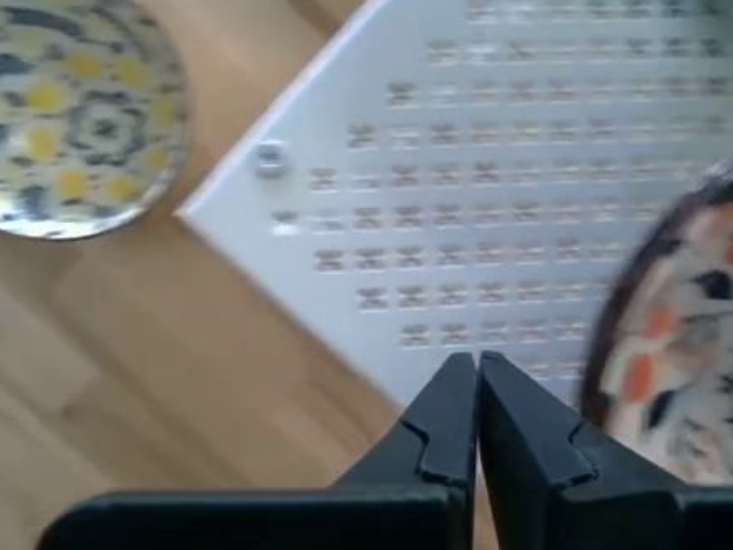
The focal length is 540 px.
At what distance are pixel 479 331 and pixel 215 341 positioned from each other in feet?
0.667

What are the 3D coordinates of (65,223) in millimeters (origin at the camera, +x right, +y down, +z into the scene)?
(-141, -24, 271)

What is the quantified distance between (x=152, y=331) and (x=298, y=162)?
8.00 inches

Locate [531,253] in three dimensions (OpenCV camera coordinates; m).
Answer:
(0.047, -0.006, 0.148)

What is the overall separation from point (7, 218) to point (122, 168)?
0.059 meters

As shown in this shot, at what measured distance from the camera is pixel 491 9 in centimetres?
14.7

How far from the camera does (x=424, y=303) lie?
0.495 ft

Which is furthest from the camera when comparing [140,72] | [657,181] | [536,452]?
[140,72]

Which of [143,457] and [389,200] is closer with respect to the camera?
[389,200]

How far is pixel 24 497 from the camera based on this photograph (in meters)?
0.326

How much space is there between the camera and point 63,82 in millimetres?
300

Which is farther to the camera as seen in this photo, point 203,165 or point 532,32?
point 203,165

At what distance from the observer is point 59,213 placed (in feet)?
0.924

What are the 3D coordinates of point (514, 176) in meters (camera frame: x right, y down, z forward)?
(0.042, -0.028, 0.148)

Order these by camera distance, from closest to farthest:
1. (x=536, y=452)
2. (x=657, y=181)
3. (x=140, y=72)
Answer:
(x=536, y=452), (x=657, y=181), (x=140, y=72)

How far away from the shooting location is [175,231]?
1.029ft

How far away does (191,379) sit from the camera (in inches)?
12.48

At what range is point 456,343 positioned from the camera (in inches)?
5.93

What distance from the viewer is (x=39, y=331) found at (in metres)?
0.321

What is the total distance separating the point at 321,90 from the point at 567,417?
11.3cm

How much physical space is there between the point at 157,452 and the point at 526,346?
0.822 feet

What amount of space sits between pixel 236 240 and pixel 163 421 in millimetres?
205

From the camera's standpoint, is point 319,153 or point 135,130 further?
point 135,130
